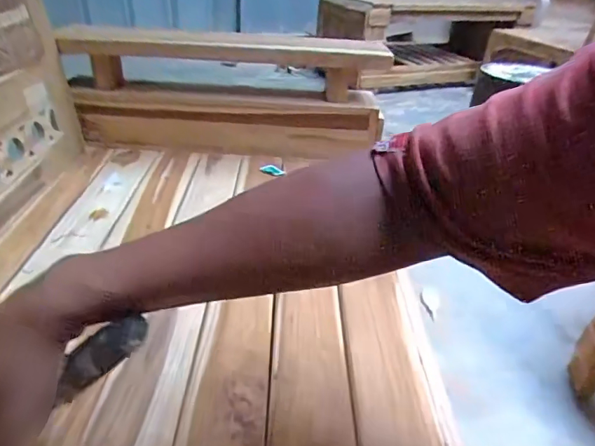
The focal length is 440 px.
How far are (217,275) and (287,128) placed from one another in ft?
1.713

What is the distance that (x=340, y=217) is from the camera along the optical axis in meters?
0.276

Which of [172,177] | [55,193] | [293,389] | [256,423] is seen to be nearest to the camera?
[256,423]

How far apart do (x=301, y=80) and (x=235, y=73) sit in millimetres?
117

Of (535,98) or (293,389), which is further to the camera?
(293,389)

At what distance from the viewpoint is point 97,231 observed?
1.909 ft

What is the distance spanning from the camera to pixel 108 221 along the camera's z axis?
23.68 inches

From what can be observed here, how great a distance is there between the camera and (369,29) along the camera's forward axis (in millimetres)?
2239

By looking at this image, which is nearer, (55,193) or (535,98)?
(535,98)

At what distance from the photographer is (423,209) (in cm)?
26.3

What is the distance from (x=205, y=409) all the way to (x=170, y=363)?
57 mm

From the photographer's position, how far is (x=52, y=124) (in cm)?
66.3

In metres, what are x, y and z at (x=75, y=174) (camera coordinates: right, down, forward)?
(-0.347, -0.075, 0.692)

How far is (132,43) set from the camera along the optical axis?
2.278 feet

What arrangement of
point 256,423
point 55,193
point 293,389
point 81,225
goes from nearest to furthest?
point 256,423 < point 293,389 < point 81,225 < point 55,193

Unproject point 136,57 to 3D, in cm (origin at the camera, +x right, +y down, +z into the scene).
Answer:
(-26.3, -26.9, 71.9)

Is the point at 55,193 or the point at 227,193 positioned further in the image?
the point at 227,193

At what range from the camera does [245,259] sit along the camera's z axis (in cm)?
28.8

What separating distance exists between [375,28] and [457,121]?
2304mm

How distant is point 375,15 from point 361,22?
0.794ft

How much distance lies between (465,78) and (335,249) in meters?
2.740

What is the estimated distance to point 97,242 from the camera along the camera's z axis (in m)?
0.575

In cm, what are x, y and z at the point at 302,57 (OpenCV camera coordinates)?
(0.8, -27.5, 72.9)
